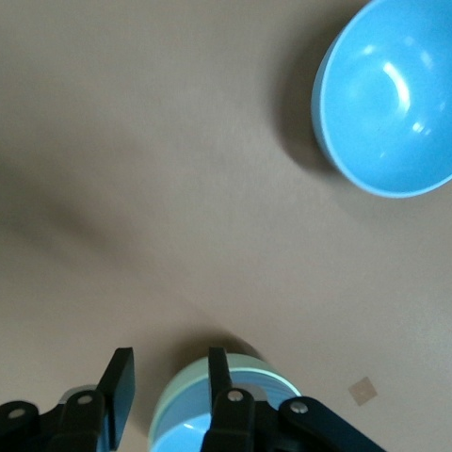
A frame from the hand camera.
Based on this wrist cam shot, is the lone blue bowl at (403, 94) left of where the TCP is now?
no
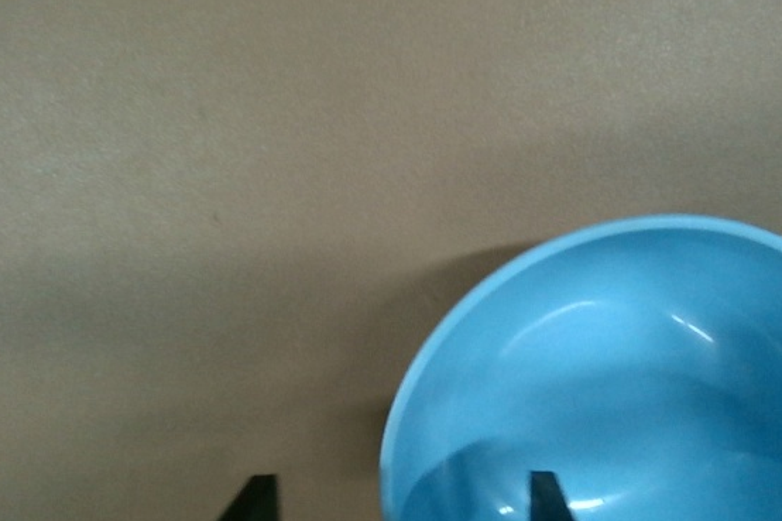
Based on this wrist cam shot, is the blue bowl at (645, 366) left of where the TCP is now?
no
